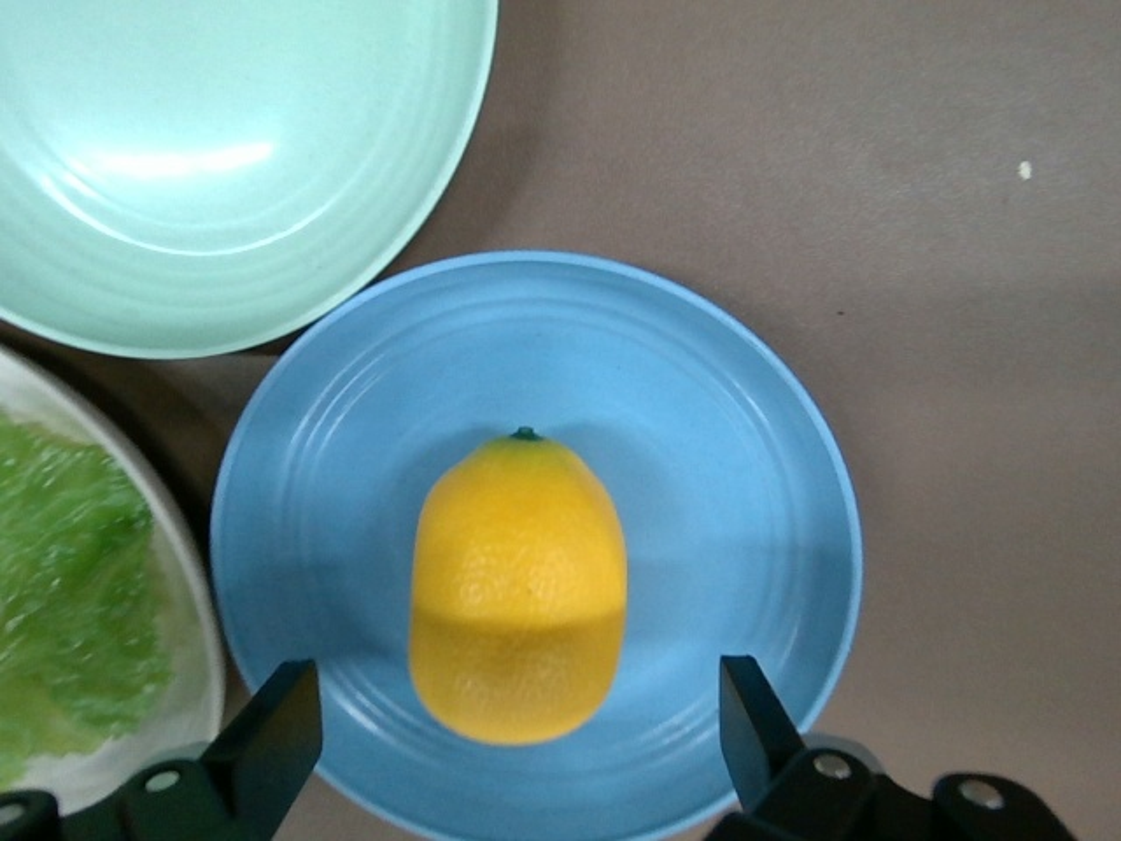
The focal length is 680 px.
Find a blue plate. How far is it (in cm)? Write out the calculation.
Pixel: (592, 351)
Edge pixels: (212, 546), (859, 546)
Size in pixels = 859 - 212 = 647 px
True size ≈ 19.2 cm
Depth = focal length · true size / size in pixels = 680 · 19.2 / 647 = 20.2 cm
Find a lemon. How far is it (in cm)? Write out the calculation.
Pixel: (519, 565)
Edge pixels: (512, 744), (527, 427)
Size in pixels = √((527 - 512)² + (744 - 427)²) = 317 px
True size ≈ 8.5 cm
Depth = focal length · true size / size in pixels = 680 · 8.5 / 317 = 18.2 cm
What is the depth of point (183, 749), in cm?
21.5
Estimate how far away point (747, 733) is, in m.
0.125
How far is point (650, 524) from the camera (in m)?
0.215
